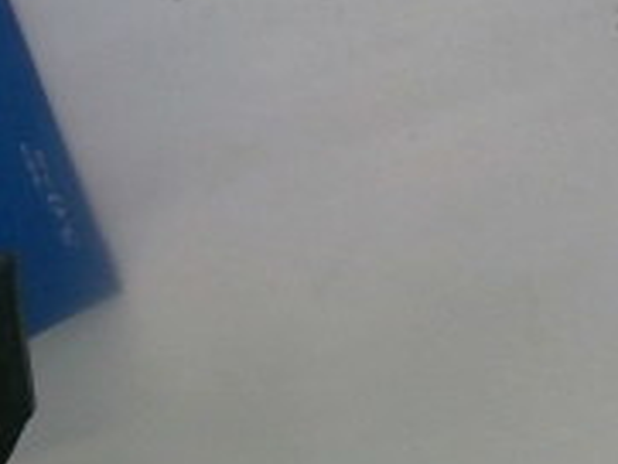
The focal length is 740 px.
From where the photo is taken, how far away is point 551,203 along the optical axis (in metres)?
0.245

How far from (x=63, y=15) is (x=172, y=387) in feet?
0.434

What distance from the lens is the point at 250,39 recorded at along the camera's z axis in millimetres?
244

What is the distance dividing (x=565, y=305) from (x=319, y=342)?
0.270ft

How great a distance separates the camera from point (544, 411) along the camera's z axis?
0.251 meters

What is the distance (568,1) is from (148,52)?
0.137 meters

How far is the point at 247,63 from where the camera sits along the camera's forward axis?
0.803ft

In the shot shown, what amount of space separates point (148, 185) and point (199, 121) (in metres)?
0.028

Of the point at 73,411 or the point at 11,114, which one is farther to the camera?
the point at 73,411

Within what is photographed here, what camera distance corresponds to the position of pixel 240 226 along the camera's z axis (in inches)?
9.84

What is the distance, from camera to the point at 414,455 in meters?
0.255

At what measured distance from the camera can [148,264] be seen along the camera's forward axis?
253 millimetres

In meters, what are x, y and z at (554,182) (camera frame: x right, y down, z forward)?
(0.080, -0.016, 0.244)

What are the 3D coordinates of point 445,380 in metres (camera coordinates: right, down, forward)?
(0.046, 0.050, 0.252)

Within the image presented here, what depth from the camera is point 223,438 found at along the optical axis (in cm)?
25.7

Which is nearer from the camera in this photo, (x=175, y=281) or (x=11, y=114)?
(x=11, y=114)

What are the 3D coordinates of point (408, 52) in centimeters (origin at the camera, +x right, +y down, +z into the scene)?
(3.2, -5.8, 24.2)

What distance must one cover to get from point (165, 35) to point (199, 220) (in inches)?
2.46

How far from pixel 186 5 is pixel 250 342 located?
0.379 feet

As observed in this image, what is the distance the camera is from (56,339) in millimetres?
257
